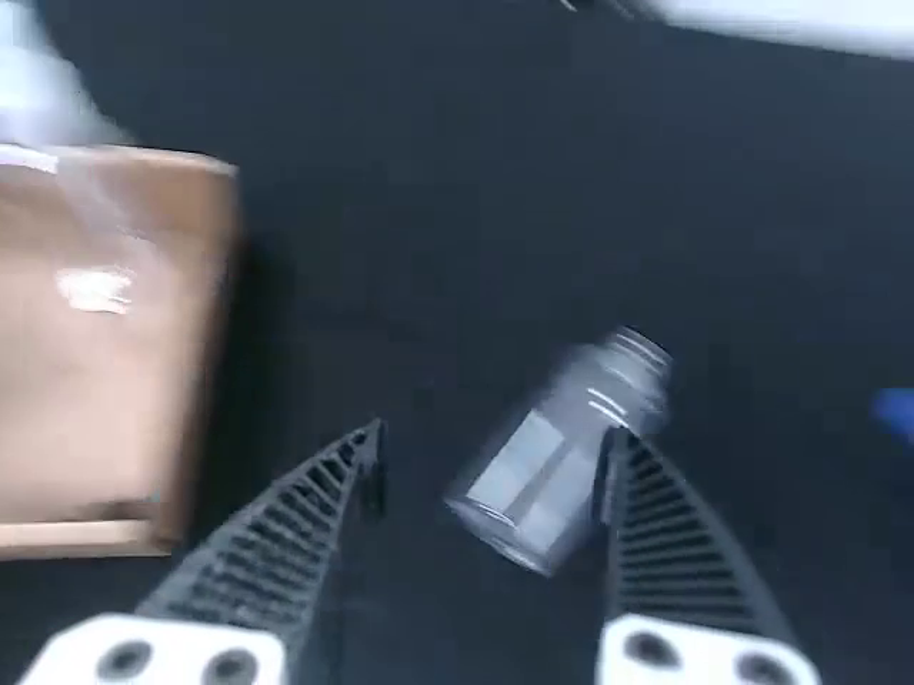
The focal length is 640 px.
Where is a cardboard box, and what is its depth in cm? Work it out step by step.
Pixel: (103, 388)
Opposite edges: (118, 149), (118, 554)
Apparent size = 554 - 149 = 405 px
Actual size ≈ 16.0 cm
Distance from the camera = focal length * actual size / apparent size = 640 * 16.0 / 405 = 25.3 cm
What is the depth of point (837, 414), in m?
0.32
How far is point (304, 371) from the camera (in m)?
0.29
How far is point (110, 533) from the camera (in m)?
0.23
